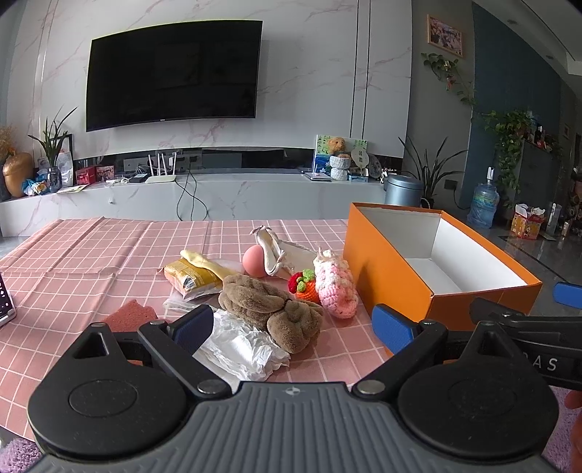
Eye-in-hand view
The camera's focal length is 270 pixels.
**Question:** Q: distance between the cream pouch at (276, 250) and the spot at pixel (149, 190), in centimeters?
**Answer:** approximately 138.5 cm

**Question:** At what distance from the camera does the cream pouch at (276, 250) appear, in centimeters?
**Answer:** approximately 44.4 cm

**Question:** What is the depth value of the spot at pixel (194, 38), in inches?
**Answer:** approximately 50.1 in

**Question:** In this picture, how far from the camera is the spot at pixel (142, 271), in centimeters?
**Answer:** approximately 43.6 cm

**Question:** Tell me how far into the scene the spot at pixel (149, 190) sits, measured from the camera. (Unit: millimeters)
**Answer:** approximately 1484 mm

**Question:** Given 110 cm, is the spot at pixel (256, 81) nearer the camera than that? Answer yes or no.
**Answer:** no

